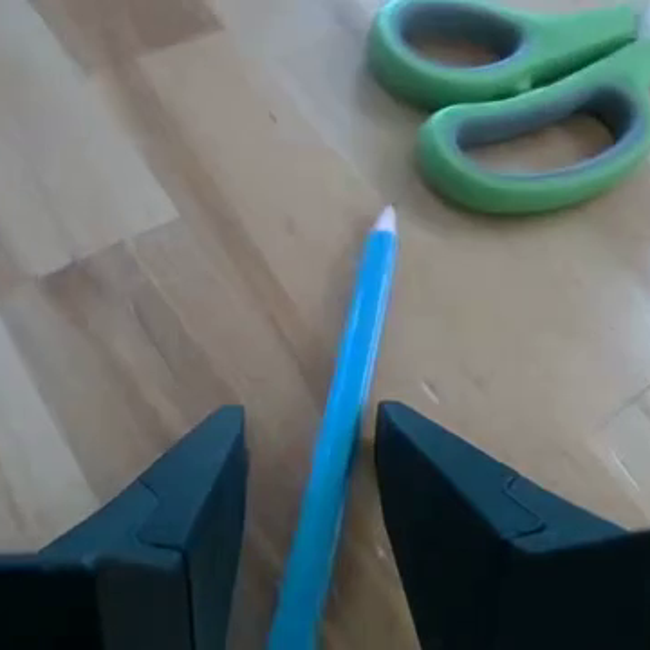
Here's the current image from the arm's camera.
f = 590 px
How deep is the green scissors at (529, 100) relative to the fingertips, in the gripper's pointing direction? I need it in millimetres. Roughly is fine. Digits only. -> 57
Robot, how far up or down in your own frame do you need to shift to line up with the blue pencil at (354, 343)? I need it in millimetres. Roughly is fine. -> 14 up
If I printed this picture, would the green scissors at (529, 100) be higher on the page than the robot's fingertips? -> yes
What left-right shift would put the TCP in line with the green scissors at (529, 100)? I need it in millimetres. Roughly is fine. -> 57 to the right
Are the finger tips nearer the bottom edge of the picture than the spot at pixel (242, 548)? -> no
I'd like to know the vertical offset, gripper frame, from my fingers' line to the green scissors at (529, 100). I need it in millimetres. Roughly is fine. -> 58 up
